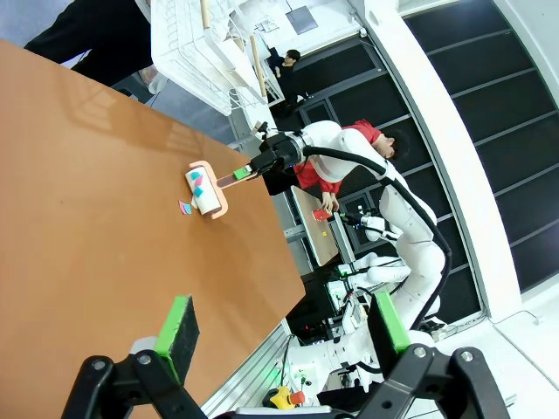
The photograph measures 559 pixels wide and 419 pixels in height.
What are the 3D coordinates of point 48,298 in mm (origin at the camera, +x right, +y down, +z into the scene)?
(-249, 91, 269)

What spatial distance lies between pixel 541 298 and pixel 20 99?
4128 millimetres

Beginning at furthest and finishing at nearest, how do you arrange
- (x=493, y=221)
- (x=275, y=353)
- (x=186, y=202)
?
(x=493, y=221) → (x=275, y=353) → (x=186, y=202)

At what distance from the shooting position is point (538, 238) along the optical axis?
2.758 metres

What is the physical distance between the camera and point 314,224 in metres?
2.323

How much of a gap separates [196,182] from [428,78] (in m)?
3.392

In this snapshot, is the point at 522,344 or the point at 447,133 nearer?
the point at 522,344

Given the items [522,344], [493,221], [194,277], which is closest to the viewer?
[194,277]

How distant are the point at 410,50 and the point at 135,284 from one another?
12.492 ft

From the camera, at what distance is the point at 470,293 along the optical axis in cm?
310.1

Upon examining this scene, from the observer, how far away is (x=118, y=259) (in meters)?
0.400

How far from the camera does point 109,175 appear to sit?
0.441m

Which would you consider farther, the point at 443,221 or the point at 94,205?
the point at 443,221

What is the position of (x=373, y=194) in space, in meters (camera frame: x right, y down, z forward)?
(1.071, -0.227, 3.497)

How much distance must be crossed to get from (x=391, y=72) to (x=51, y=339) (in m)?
3.915

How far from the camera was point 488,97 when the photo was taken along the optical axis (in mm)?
2929

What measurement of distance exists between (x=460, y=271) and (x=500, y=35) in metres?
3.027

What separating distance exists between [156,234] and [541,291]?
396.1 centimetres

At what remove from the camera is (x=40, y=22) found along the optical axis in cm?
128.5

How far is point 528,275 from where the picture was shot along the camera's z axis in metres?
2.786

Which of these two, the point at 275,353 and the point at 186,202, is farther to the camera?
the point at 275,353

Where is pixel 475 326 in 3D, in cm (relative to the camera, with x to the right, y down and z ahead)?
(215.5, 122.9, 286.3)

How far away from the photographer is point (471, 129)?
9.841 ft
